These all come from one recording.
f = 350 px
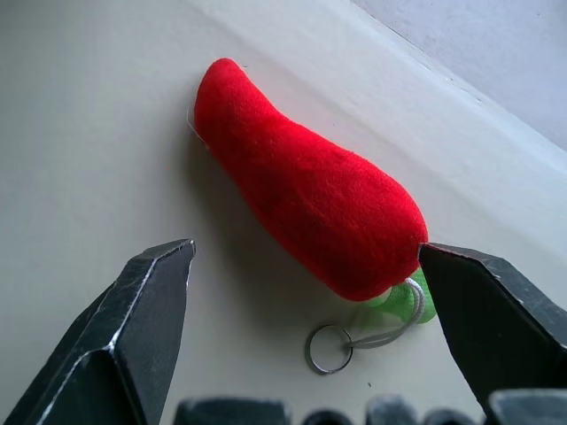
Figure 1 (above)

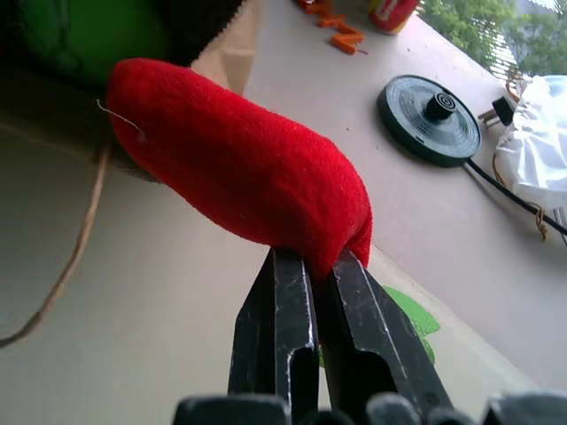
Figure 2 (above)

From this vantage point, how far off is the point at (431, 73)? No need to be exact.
37cm

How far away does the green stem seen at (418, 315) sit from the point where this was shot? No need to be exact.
22cm

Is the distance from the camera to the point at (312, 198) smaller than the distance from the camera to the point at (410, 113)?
Yes

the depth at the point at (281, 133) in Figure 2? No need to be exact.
8cm

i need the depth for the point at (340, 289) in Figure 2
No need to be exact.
7cm

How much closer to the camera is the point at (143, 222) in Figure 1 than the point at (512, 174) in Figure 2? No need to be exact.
18cm

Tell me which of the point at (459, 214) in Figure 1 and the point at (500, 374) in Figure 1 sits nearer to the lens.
The point at (500, 374) in Figure 1

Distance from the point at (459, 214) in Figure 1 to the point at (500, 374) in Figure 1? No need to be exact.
9cm

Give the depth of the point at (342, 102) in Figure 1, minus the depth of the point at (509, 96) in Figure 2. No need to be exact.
-24cm

